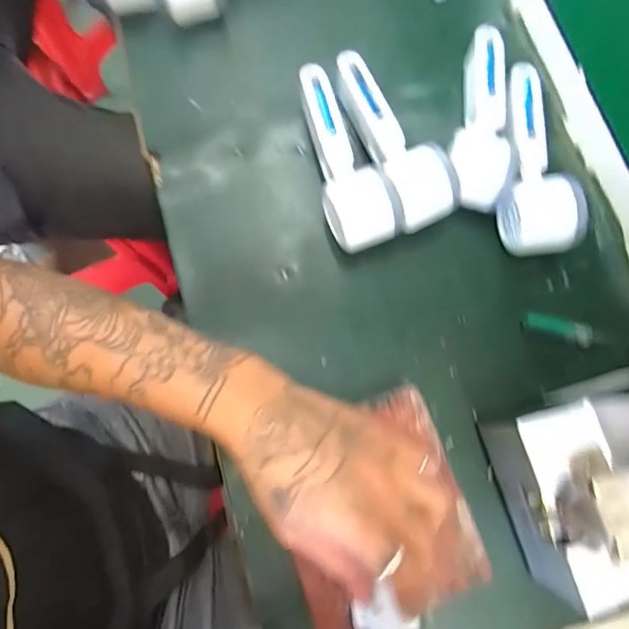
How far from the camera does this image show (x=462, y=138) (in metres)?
0.409

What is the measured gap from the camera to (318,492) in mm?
260

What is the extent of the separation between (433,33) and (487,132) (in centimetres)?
18.0

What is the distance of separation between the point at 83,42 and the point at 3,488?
4.185 ft

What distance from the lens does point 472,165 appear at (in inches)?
15.92

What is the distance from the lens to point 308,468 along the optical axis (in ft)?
0.868

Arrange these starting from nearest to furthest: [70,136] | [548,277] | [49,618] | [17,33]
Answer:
[49,618]
[548,277]
[70,136]
[17,33]

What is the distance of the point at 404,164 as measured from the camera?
400 mm

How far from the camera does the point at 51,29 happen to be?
3.919 feet

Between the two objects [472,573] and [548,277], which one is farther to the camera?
[548,277]

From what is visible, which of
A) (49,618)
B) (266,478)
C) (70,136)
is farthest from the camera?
(70,136)

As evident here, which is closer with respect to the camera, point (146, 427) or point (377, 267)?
point (377, 267)

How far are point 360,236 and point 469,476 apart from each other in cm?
24.0

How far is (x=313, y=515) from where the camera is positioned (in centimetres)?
26.2

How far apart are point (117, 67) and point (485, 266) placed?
49.42 inches

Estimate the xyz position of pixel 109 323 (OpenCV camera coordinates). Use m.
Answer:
(-0.137, 0.006, 0.308)

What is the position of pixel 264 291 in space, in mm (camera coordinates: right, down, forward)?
(-47, -22, 430)

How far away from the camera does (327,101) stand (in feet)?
1.350

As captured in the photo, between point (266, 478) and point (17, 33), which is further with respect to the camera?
point (17, 33)

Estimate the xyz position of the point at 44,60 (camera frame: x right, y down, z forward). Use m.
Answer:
(-0.485, -0.456, 0.828)

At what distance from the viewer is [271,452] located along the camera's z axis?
0.894 ft

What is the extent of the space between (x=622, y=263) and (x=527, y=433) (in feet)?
0.704

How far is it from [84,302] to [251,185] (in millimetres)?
190
